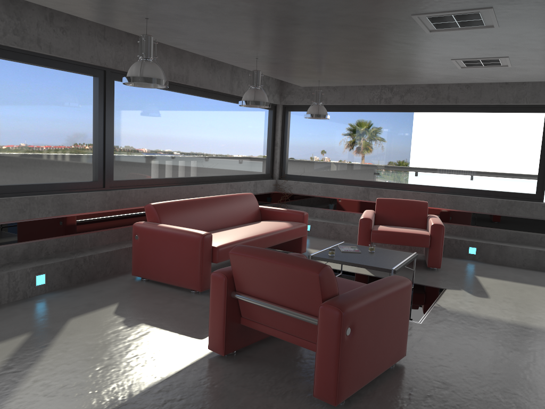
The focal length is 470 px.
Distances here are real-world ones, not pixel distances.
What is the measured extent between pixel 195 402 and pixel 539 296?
4.54 metres

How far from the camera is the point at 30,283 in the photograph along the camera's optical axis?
4.70 m

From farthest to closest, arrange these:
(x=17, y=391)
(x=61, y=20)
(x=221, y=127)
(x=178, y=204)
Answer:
(x=221, y=127) > (x=178, y=204) > (x=61, y=20) > (x=17, y=391)

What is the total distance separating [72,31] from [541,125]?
266 inches

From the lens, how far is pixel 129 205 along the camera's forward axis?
20.2ft

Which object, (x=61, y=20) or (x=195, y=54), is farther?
(x=195, y=54)

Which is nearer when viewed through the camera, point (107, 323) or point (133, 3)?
point (133, 3)

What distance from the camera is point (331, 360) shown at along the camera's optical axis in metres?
2.88

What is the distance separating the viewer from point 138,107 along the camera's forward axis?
249 inches

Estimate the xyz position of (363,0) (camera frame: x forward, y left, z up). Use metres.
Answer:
(3.28, -0.63, 1.41)

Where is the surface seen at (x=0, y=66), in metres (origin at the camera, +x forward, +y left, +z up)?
(4.69, 2.71, 1.37)

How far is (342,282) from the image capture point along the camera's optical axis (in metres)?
3.91

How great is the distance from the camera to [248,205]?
7.12m

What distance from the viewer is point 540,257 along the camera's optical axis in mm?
6972

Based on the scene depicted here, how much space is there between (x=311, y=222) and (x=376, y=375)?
559 centimetres

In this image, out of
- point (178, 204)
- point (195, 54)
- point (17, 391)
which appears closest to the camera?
point (17, 391)

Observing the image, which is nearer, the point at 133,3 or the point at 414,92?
the point at 133,3

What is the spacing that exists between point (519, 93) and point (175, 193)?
5458 mm

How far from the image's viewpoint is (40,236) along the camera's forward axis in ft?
16.7

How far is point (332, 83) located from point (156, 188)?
315cm

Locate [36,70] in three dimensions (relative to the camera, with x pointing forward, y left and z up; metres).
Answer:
(5.02, 2.51, 1.43)

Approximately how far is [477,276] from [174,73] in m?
5.05

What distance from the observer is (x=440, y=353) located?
12.6 feet
